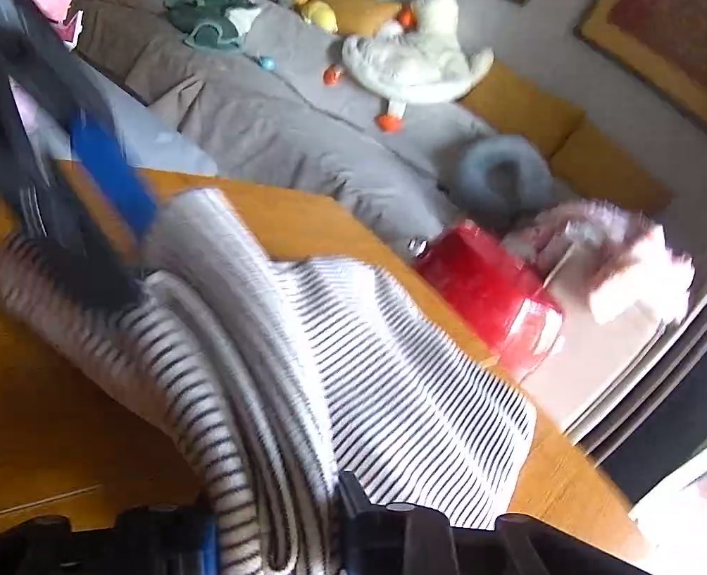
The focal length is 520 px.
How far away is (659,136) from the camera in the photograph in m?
1.491

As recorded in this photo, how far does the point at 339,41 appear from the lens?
185.1 centimetres

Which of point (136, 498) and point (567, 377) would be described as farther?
point (567, 377)

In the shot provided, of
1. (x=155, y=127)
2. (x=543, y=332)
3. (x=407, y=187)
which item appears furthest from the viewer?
(x=407, y=187)

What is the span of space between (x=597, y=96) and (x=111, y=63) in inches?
65.37

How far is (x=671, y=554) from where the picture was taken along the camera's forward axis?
1.681 m

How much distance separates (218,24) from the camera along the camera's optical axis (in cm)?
180.6

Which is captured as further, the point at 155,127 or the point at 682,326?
the point at 682,326

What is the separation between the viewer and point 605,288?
856 mm

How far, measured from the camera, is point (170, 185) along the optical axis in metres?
0.415

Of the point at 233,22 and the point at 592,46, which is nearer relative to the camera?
the point at 592,46

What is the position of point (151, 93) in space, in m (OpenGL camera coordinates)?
(-0.601, 0.621, -1.470)

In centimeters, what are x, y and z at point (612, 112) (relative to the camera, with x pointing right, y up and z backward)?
(88.6, 61.2, -156.6)

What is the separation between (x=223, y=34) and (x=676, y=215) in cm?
170.0

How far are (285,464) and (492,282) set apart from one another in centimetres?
62.6

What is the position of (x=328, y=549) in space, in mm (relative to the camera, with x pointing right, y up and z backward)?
(-5, -61, -113)

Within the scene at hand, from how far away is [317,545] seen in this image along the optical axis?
4.44 inches

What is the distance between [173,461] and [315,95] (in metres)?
1.849

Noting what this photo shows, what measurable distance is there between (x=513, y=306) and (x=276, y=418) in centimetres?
62.9

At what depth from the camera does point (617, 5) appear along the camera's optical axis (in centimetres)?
150.3

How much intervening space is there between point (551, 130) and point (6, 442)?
5.817 ft

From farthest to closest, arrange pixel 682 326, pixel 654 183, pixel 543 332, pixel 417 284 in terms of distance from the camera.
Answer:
pixel 654 183 > pixel 682 326 > pixel 543 332 > pixel 417 284

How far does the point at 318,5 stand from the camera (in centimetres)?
195.2
